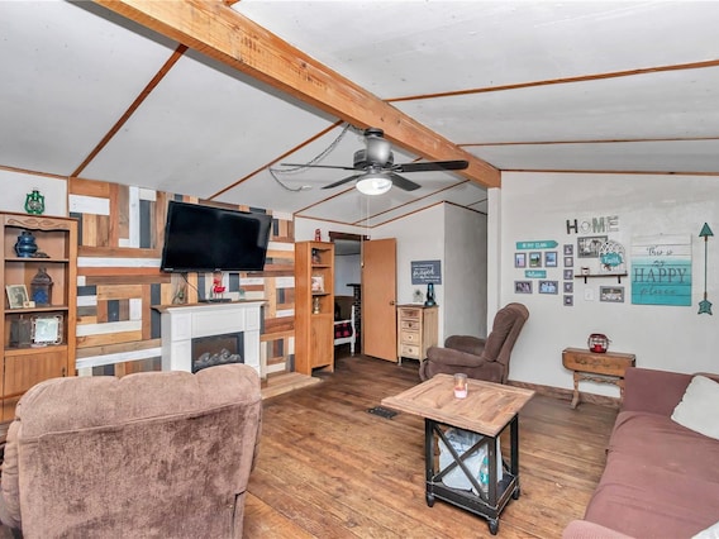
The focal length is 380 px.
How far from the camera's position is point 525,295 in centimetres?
447

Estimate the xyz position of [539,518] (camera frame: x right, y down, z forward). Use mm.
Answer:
(1040, 1430, 2135)

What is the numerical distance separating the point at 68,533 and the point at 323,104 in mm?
2340

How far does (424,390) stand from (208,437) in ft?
5.02

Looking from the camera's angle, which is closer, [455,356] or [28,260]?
[28,260]

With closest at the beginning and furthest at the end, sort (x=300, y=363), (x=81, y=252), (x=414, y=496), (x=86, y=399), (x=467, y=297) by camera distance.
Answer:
1. (x=86, y=399)
2. (x=414, y=496)
3. (x=81, y=252)
4. (x=300, y=363)
5. (x=467, y=297)

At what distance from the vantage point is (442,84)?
232 cm

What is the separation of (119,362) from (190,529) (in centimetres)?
280

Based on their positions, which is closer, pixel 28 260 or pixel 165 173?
pixel 28 260

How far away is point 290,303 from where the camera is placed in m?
5.36

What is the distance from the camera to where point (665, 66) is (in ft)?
5.83

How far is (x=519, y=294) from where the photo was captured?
4.52m

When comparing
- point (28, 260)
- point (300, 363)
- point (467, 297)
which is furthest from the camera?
point (467, 297)

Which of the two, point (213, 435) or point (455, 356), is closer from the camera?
point (213, 435)

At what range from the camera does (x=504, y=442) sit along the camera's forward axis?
3128 mm

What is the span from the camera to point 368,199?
548cm

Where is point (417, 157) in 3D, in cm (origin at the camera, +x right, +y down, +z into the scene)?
(61, -117, 392)

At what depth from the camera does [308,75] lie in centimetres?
225

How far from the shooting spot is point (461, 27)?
5.55 ft

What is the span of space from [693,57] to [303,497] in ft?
10.3

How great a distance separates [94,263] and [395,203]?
12.5 feet

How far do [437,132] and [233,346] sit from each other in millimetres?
3294

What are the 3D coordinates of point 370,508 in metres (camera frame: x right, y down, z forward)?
(0.07, 1.44, 2.27)
